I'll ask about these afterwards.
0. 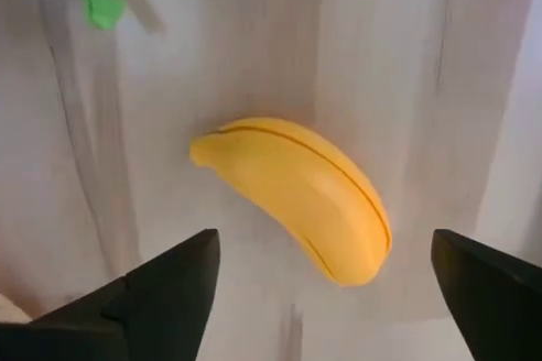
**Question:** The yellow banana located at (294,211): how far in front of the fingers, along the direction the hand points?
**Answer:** 0.028 metres

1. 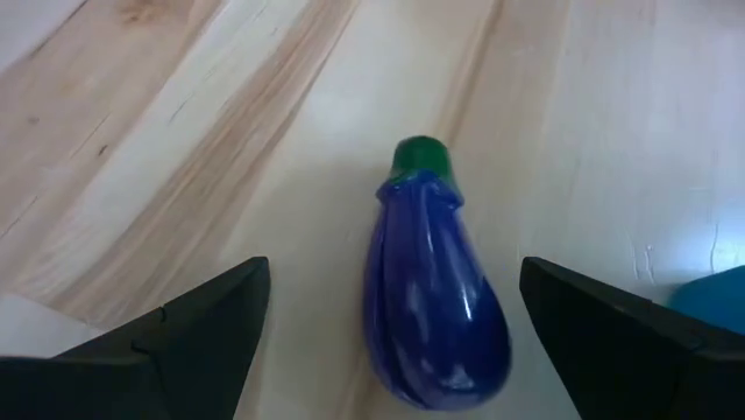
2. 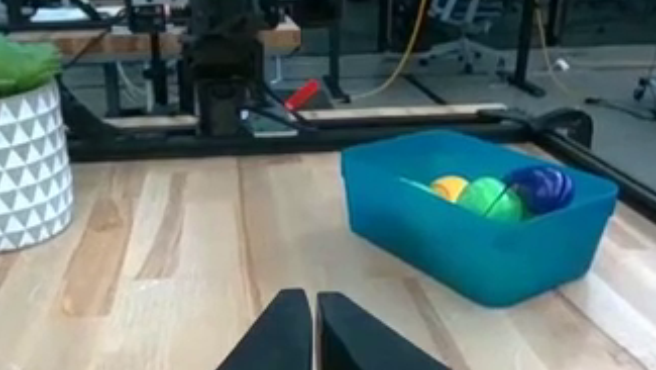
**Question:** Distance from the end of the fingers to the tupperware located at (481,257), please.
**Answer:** 0.348 metres

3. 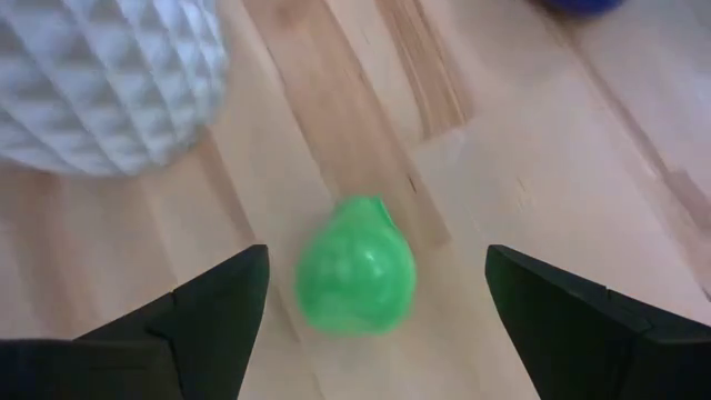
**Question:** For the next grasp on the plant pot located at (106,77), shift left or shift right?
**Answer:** left

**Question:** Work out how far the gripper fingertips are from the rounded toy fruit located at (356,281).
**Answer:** 0.026 metres

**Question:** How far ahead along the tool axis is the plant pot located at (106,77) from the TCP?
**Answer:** 0.037 metres

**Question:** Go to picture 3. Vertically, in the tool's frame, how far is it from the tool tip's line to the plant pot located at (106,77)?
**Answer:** 0.051 metres up

